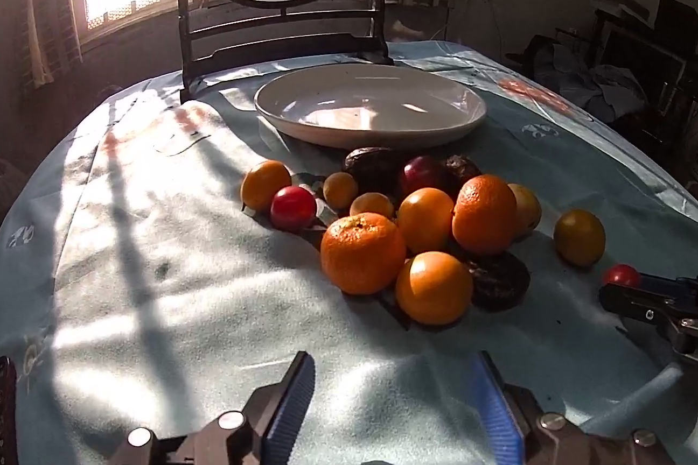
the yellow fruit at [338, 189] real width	1 inch
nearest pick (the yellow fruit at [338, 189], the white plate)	The yellow fruit
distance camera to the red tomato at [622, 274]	7 inches
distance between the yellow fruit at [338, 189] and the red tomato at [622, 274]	8 inches
